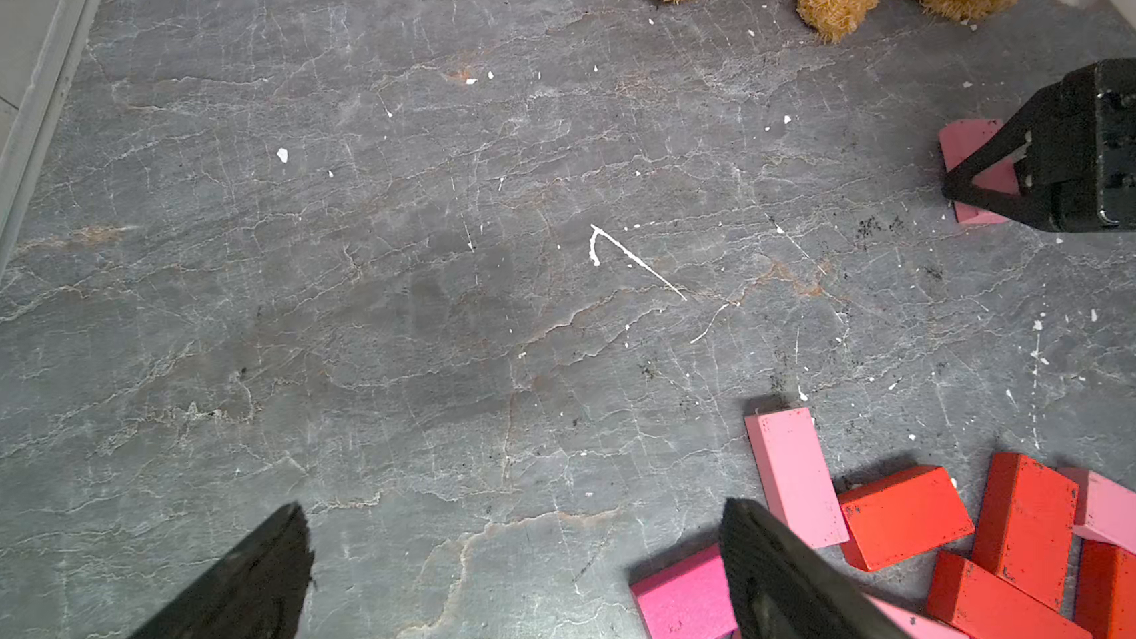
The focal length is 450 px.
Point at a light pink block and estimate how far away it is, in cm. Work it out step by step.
Pixel: (803, 504)
Endpoints: (763, 489), (827, 469)
Apparent span = √((827 − 763)² + (489 − 469)²) = 67 px
Physical span ≈ 3.2 cm
Distance from the camera = focal length × physical span ÷ apparent span = 450 × 3.2 ÷ 67 = 21.5 cm
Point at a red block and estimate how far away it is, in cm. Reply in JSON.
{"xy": [905, 515], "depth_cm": 21.6}
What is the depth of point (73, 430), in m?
0.23
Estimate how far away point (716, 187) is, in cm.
27.9
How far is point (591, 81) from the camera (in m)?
0.30
